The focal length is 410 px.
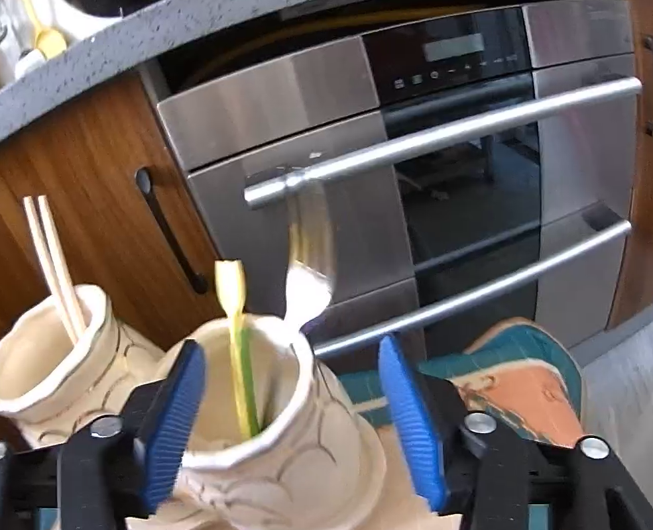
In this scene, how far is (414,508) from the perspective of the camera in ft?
0.650

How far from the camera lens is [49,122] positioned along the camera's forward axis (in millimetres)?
307

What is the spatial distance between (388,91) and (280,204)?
0.156m

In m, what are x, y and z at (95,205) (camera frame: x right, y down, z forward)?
(-0.233, -0.058, 0.363)

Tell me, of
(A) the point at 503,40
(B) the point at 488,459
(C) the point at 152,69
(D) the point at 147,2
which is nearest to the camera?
(B) the point at 488,459

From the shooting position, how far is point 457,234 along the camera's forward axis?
1.553 feet

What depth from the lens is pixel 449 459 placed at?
73 millimetres

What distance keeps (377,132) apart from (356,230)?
108 mm

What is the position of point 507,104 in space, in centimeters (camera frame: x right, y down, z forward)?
(20.1, -17.2, 39.2)

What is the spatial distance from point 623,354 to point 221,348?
0.919m

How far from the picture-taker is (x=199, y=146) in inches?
14.07

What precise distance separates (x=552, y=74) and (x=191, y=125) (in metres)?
0.399

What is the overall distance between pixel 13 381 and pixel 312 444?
15.2cm

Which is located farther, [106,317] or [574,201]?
[574,201]

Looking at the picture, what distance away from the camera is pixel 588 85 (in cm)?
39.4

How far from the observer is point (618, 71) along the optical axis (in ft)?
1.275

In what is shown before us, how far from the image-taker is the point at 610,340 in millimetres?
708

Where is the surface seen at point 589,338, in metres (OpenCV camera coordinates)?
(0.521, 0.150, 0.679)

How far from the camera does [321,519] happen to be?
17.6 centimetres

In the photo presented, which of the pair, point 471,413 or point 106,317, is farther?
point 106,317

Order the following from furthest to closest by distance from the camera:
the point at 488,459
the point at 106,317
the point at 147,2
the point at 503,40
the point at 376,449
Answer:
the point at 147,2 > the point at 503,40 > the point at 376,449 > the point at 106,317 > the point at 488,459

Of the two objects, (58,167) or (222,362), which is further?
(58,167)

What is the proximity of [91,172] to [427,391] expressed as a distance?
1.236 ft
